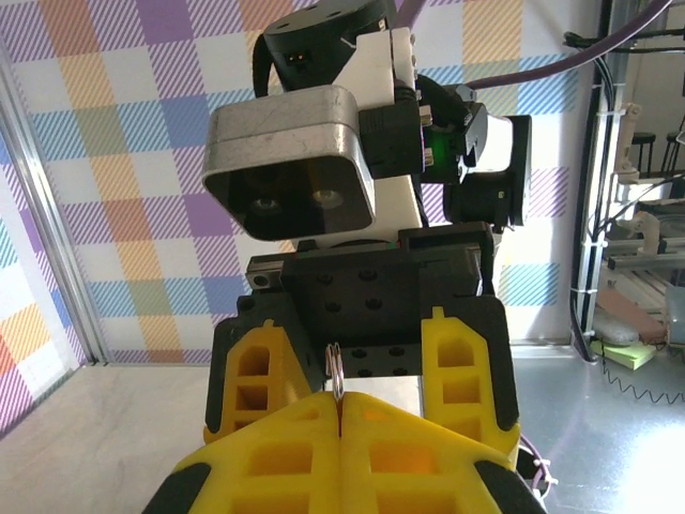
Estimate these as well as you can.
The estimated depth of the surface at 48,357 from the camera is 855mm.
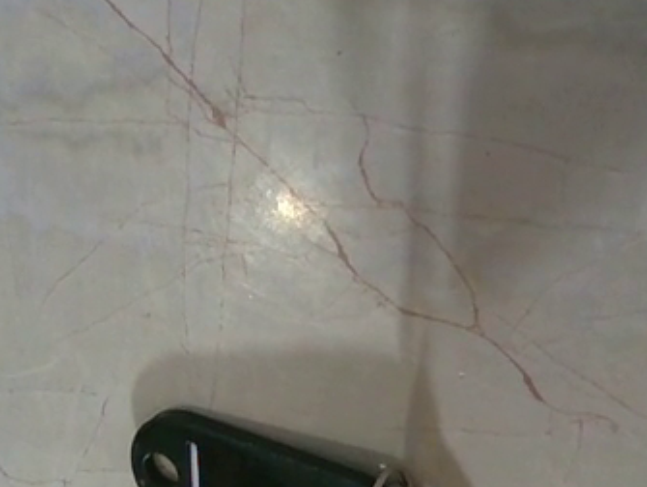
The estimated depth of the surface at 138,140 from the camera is 101mm.
